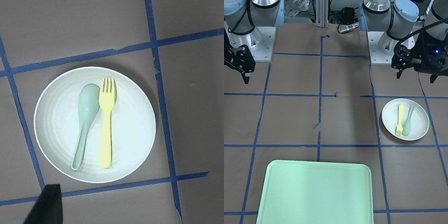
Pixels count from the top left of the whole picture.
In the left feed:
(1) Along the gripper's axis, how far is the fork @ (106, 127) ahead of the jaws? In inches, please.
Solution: 12.6 inches
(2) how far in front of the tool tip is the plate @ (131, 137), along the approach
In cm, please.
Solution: 32.9 centimeters
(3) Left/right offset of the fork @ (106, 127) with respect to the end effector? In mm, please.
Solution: 53 millimeters to the left
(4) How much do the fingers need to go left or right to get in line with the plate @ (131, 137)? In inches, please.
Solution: 0.5 inches to the left
